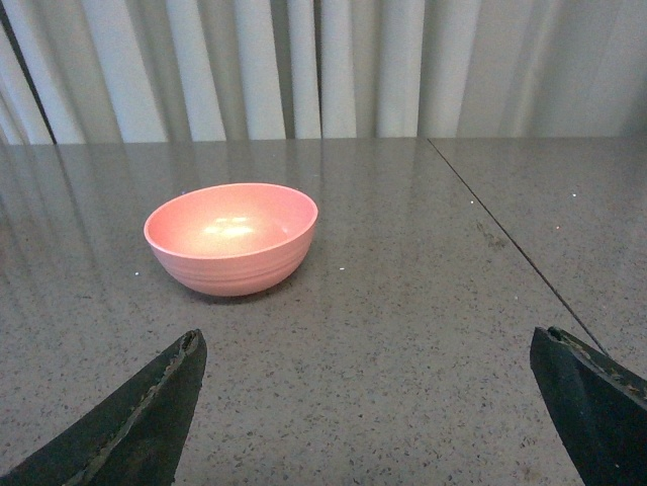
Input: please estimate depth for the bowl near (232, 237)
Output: 387 mm
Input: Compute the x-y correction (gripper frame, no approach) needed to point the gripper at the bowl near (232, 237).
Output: left by 98 mm, down by 115 mm
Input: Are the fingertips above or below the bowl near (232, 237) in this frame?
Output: below
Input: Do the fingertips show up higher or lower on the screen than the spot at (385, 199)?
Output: lower
